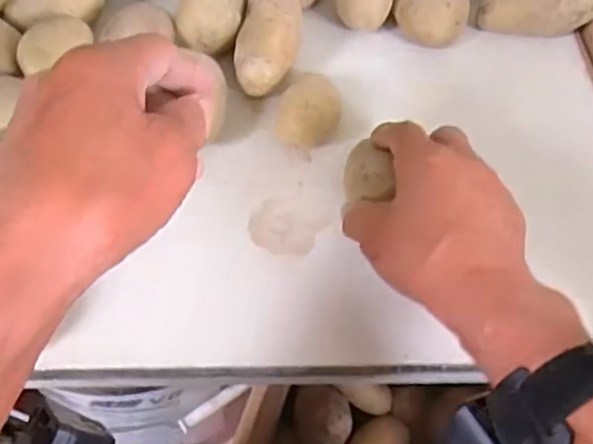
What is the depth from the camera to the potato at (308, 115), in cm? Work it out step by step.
Edge pixels: (307, 73), (307, 149)
Physical size parallel to the image plane: about 5.6 cm
Size in the image = 149 - 73 = 76 px
Focal length: about 670 px
Distance from the camera = focal length * physical size / size in the image = 670 * 5.6 / 76 = 49.4 cm
